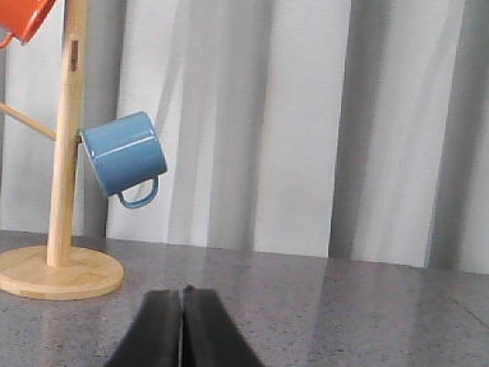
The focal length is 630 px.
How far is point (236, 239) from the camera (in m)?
0.813
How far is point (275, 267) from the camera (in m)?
0.733
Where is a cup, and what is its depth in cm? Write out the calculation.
Pixel: (124, 150)
Endpoints: (95, 173), (161, 152)
Apparent size = sqrt((161 - 95)^2 + (173 - 152)^2) = 69 px
True size ≈ 6.6 cm
Depth = focal length * true size / apparent size = 630 * 6.6 / 69 = 60.3 cm
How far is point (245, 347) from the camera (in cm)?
8.9
